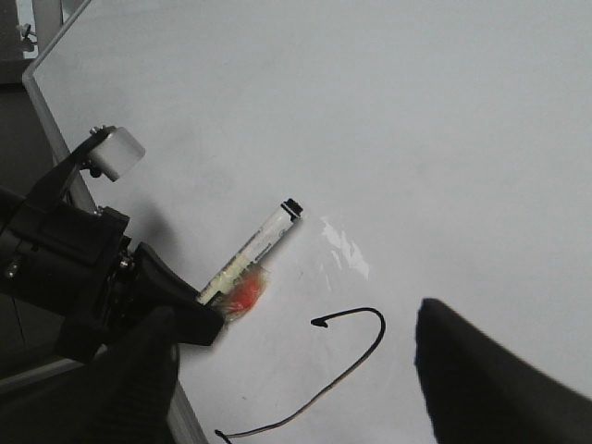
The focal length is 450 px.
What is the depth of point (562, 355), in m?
0.21
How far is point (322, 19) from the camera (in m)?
0.40
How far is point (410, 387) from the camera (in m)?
0.25
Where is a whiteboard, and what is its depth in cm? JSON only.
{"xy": [424, 127], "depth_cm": 30.1}
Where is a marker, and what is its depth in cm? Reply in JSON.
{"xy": [287, 215], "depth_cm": 32.6}
